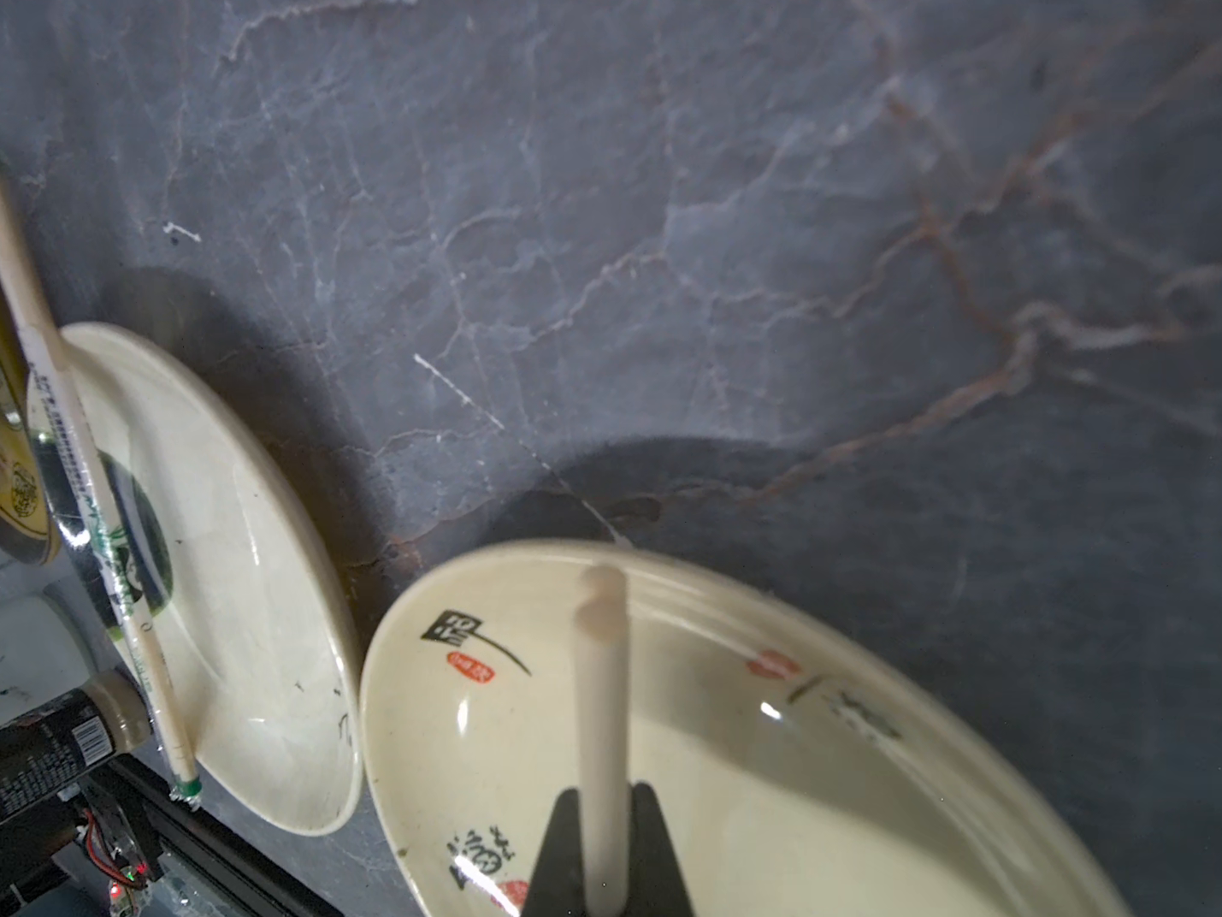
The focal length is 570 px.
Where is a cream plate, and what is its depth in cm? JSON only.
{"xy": [256, 634], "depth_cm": 18.2}
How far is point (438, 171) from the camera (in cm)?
9.7
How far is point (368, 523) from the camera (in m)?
0.14
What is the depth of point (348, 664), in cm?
13.0
